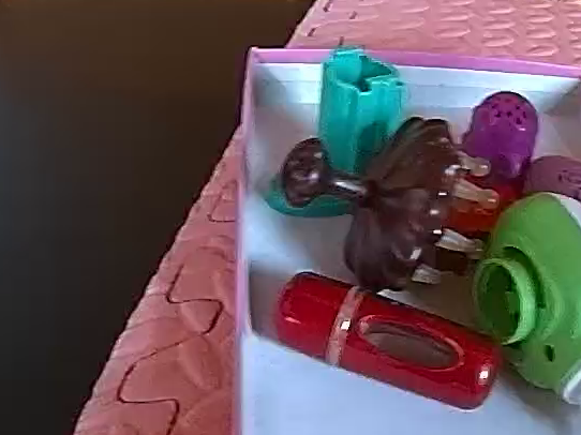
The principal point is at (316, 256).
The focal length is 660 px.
Along the camera axes (x right, y down, z forward), how far is the red cylinder from the camera in each direction? Give signed values in cm.
Answer:
[2.1, 1.7, 19.7]
